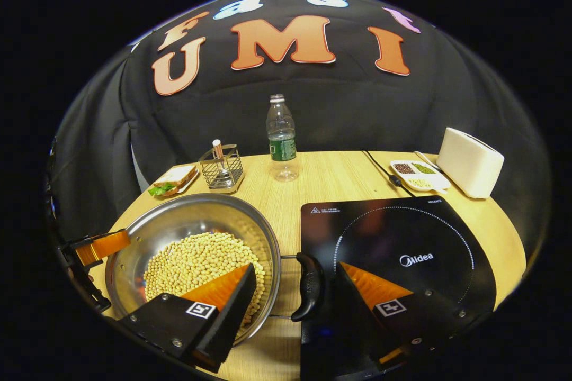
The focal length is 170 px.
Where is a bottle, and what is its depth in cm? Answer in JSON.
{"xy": [279, 117], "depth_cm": 34.2}
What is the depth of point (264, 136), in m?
0.621
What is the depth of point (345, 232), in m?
0.213
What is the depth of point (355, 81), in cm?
47.0
